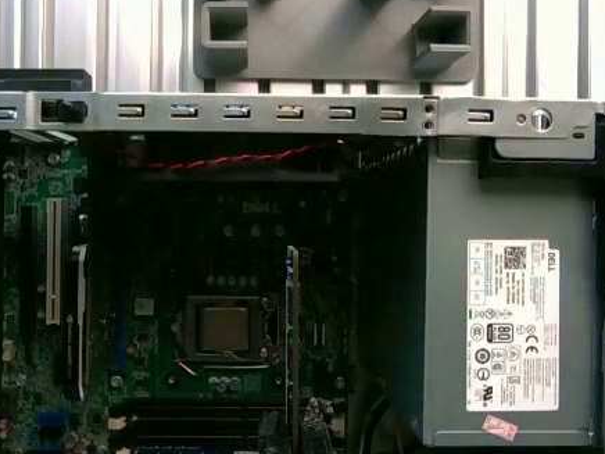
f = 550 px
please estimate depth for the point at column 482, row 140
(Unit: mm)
about 249 mm
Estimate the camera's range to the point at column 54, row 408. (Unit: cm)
about 37.1 cm
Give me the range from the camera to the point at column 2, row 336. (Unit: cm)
about 36.9 cm
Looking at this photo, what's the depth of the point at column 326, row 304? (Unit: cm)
about 39.1 cm
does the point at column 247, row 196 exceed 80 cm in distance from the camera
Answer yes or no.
no
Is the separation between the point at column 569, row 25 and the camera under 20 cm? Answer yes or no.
no
